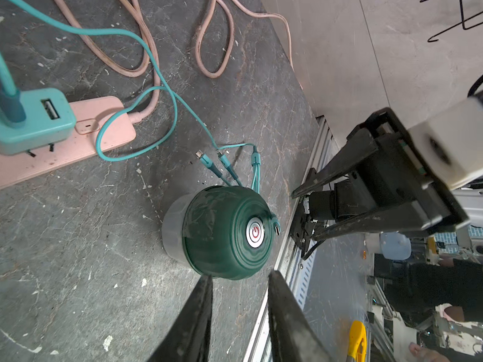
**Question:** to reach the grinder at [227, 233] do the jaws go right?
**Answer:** nope

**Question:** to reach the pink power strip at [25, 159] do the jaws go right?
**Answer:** nope

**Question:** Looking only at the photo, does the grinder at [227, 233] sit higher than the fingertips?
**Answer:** yep

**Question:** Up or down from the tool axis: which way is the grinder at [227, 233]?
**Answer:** down

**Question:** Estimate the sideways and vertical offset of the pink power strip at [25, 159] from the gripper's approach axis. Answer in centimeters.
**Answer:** 15.8 to the left / 2.6 up

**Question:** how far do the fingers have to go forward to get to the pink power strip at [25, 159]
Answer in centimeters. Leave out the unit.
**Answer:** 7.6

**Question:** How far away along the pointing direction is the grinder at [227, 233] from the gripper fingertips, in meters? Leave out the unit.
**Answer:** 0.064

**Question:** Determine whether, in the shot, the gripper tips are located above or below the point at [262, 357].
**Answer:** above

